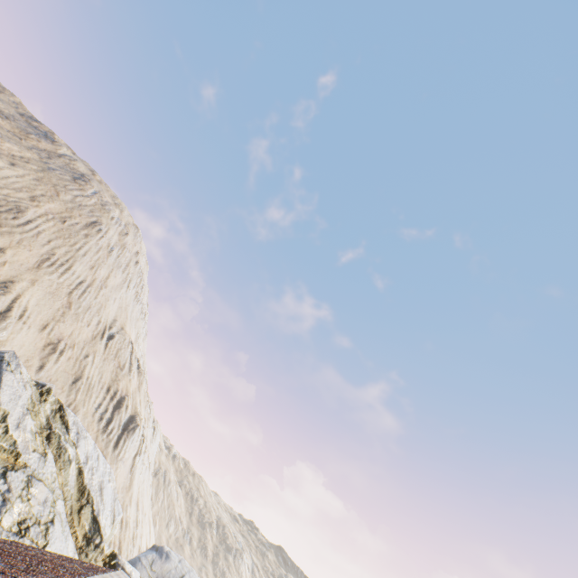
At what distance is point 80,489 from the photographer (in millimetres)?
15414

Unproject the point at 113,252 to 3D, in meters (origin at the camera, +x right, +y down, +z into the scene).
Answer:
(-35.77, -7.45, 58.84)

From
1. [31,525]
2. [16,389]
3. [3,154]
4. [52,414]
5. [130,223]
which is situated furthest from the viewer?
[130,223]

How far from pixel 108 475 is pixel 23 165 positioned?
49740mm

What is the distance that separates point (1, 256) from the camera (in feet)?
104

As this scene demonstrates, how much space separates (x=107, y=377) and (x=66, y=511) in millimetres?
33200

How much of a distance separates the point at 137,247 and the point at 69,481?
70.1m

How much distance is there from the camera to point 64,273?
41.8 metres

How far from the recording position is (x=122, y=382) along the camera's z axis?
4631cm

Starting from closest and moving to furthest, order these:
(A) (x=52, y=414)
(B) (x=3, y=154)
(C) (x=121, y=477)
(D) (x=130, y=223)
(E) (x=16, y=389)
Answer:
(E) (x=16, y=389) → (A) (x=52, y=414) → (C) (x=121, y=477) → (B) (x=3, y=154) → (D) (x=130, y=223)

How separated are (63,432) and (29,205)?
3858 cm

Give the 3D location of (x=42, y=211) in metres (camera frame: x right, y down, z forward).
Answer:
(-36.27, -11.38, 42.59)

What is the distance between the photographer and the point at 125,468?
3759cm

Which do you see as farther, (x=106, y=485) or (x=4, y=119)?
(x=4, y=119)

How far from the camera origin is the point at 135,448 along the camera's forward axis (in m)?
40.7

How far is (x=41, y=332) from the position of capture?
33906 millimetres

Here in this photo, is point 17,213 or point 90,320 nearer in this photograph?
point 17,213

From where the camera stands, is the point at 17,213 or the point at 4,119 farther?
the point at 4,119

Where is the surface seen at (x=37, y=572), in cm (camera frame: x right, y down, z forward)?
(-527, 593, 605)

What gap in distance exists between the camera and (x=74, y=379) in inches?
1421

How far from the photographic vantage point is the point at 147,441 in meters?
48.6

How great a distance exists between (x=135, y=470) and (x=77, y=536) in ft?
100

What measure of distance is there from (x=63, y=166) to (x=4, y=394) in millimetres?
61866
